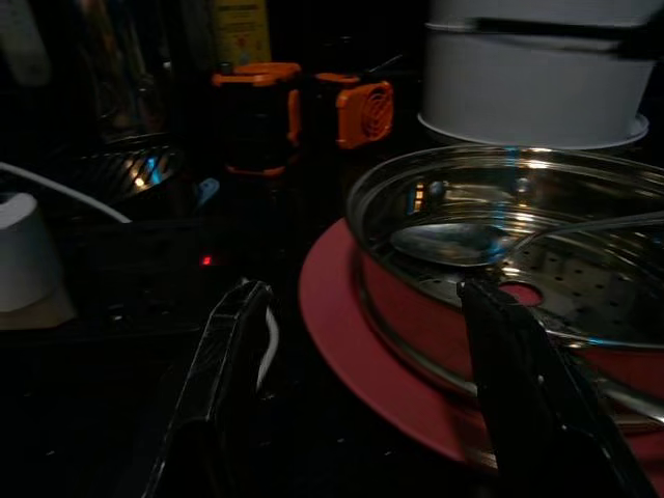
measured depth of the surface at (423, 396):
145 millimetres
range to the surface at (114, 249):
209 millimetres
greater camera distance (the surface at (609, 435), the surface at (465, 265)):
The surface at (465, 265)
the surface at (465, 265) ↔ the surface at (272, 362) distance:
105 millimetres
